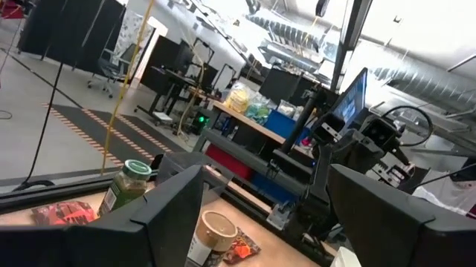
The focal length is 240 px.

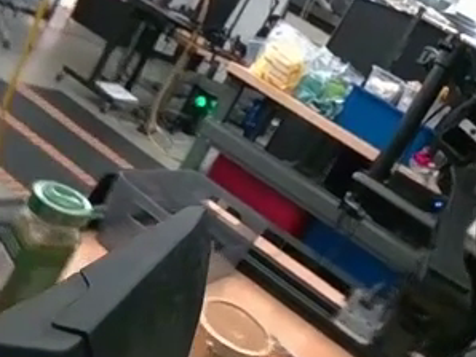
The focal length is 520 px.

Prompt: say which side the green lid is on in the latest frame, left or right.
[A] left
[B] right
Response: [A]

